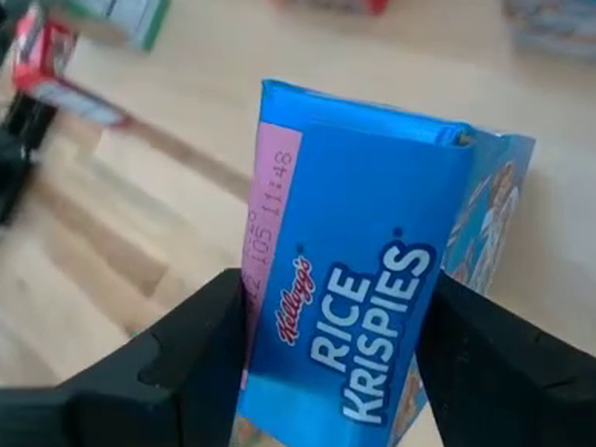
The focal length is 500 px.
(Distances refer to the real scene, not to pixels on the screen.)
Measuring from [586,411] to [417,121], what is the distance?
0.047 m

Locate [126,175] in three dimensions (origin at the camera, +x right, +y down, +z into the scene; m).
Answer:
(-0.189, -0.053, 0.537)

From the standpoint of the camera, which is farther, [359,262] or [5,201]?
[5,201]

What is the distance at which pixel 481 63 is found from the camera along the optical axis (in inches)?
8.54

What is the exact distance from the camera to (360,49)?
0.815ft

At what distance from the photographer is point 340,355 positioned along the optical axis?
3.68 inches

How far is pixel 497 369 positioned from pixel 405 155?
0.035m

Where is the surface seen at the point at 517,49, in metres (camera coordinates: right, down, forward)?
(0.093, -0.074, 0.210)

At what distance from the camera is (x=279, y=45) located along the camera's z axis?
0.274 meters

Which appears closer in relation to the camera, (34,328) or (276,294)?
(276,294)

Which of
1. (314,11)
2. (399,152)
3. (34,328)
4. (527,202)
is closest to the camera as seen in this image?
(399,152)

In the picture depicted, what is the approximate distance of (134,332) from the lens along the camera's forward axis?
48.6cm

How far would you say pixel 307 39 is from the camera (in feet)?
0.873

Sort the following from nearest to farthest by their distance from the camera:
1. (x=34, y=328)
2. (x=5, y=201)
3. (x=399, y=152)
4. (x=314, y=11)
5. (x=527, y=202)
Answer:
(x=399, y=152) < (x=527, y=202) < (x=314, y=11) < (x=34, y=328) < (x=5, y=201)

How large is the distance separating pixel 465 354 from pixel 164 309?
428 mm

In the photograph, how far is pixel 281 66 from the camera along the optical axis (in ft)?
0.891

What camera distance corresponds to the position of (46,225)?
590 mm

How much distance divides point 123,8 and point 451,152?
0.939ft

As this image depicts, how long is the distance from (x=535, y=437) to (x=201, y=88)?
0.900 ft

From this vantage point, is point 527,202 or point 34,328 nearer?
point 527,202

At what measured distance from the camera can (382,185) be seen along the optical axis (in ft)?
0.275

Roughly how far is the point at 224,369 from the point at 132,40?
28.8 centimetres

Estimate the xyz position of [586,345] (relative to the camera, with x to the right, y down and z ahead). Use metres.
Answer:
(0.103, 0.044, 0.181)
